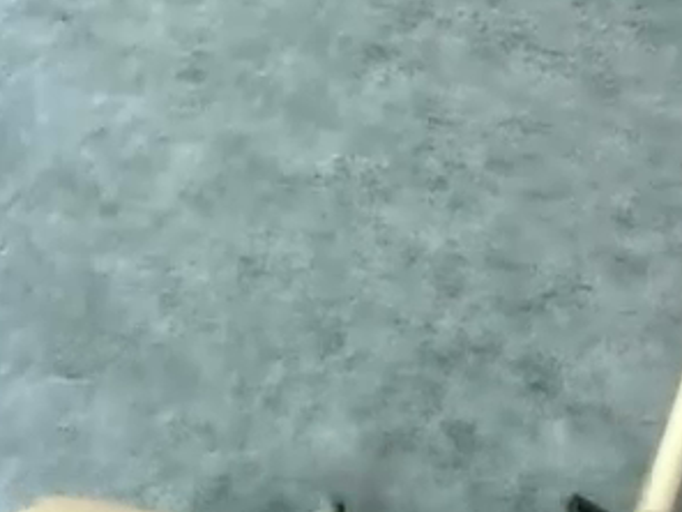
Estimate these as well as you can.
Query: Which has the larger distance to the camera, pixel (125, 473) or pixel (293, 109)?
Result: Pixel (293, 109).
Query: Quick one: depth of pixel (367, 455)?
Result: 19.5 centimeters.
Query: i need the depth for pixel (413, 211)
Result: 21.8 centimeters.
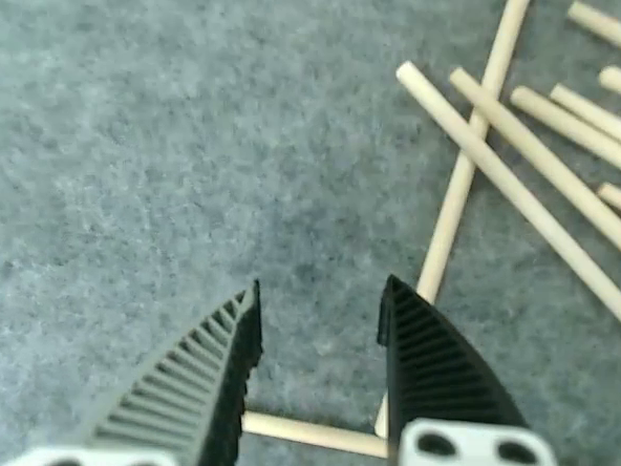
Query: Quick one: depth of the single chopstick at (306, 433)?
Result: 15.8 centimeters.
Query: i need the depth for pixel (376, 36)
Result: 15.9 centimeters.
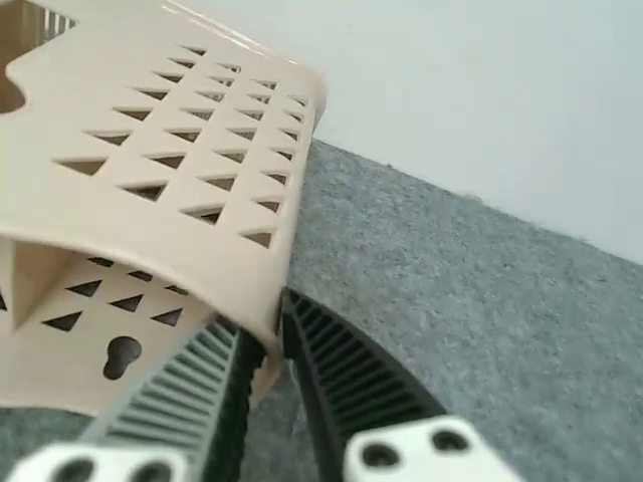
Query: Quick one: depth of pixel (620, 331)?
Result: 34.6 centimeters.
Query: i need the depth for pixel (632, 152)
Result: 31.1 centimeters.
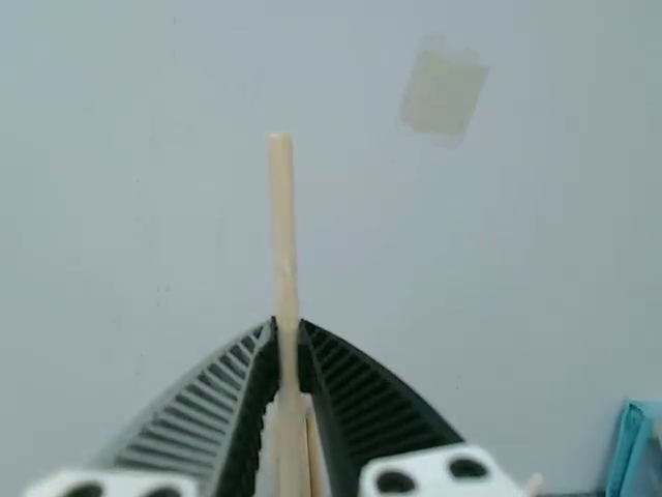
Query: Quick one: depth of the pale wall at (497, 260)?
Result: 40.8 centimeters.
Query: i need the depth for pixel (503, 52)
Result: 35.5 centimeters.
